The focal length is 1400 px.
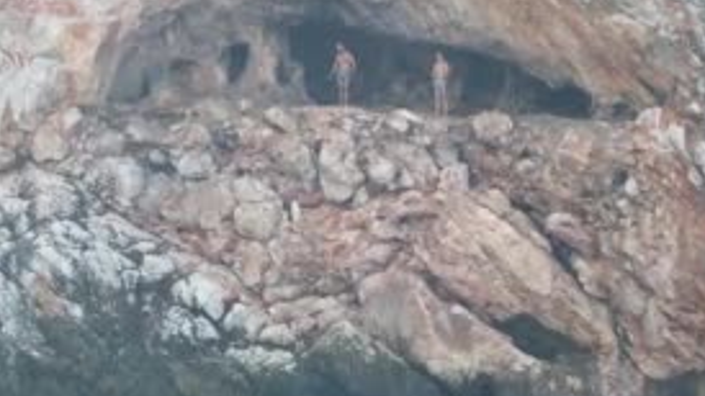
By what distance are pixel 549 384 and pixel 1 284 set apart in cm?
1408

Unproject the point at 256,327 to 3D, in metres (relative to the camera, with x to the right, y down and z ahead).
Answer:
(-2.39, 3.24, 35.04)

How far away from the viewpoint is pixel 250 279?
35826 millimetres

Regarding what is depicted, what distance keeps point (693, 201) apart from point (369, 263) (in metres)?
8.14

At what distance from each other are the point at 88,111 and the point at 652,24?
15.2m

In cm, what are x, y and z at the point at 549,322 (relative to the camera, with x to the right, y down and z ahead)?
(483, 306, 3412)

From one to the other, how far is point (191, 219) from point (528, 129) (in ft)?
29.6

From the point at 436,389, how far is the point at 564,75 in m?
8.49

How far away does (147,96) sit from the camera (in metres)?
39.8

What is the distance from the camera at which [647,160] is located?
33139 mm

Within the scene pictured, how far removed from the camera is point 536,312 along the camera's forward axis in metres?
34.1

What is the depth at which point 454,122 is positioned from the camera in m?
36.5

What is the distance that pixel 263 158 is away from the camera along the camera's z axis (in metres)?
37.2

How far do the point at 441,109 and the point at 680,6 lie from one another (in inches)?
303

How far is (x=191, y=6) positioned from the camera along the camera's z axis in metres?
38.6

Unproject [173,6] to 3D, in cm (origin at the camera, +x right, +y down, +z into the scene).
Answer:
(-477, -512, 3824)

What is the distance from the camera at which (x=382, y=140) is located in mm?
36539

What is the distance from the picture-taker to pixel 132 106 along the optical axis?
38.7 meters
